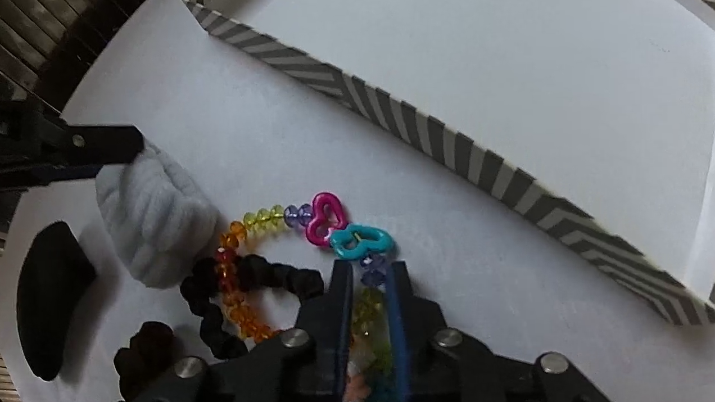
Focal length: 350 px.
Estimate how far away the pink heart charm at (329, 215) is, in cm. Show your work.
Actual size ≈ 2.2 cm
Edges: (322, 246), (334, 195)
Apparent size = √((334 − 322)² + (246 − 195)²) = 52 px
Depth = focal length × actual size ÷ apparent size = 350 × 2.2 ÷ 52 = 14.8 cm
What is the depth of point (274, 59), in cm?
17.0
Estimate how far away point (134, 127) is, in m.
0.14
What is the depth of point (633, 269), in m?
0.09
